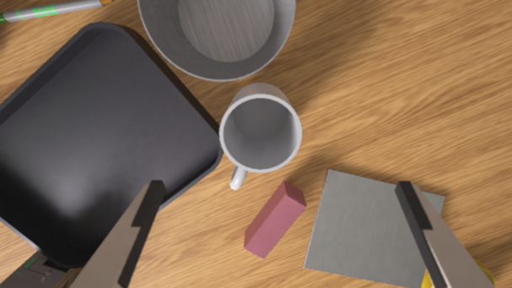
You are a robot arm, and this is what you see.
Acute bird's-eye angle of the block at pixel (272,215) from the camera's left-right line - 57°
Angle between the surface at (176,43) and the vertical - 13°
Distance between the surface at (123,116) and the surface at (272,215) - 20 centimetres
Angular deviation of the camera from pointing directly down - 20°
